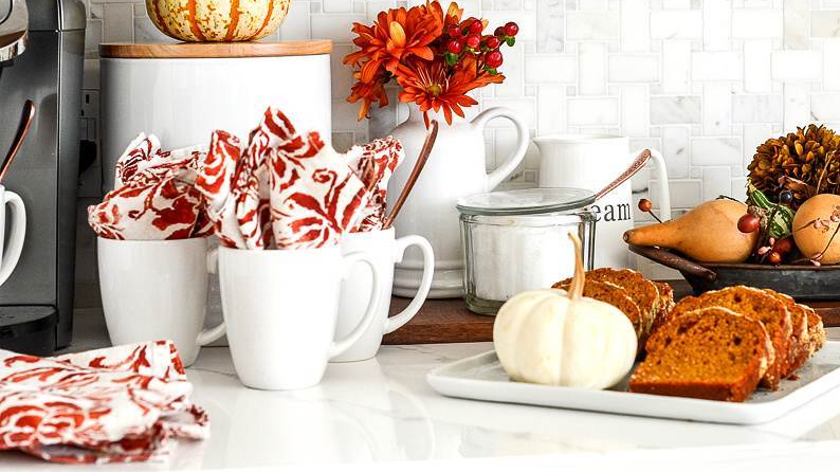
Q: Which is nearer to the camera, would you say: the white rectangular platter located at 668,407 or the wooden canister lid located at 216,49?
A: I'd say the white rectangular platter.
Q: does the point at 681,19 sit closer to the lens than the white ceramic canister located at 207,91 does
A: no
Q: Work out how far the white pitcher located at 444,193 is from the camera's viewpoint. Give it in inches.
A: It's 57.5 in away.
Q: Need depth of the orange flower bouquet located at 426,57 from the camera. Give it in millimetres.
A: I'd say 1418 mm.
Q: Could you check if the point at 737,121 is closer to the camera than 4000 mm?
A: yes
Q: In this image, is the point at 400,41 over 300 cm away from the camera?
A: no
